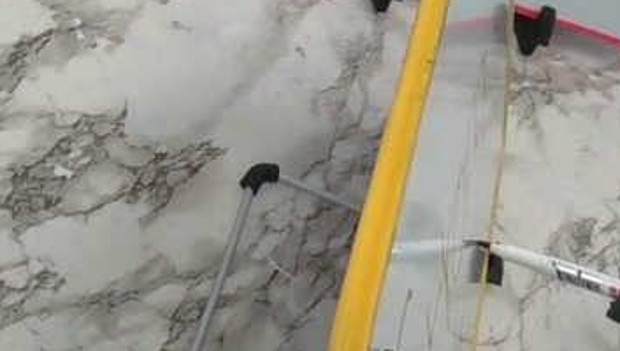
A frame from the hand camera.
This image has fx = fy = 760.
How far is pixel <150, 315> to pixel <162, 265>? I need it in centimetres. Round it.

Somewhere around 3 cm.

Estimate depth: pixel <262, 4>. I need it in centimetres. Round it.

Around 51 cm.

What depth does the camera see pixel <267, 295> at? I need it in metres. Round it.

0.40 m or so.

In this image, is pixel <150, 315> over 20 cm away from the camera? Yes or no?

Yes.

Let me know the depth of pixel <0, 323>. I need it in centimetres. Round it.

Pixel <0, 323> sits about 34 cm away.

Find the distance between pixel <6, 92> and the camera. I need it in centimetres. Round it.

It's 39 cm away.

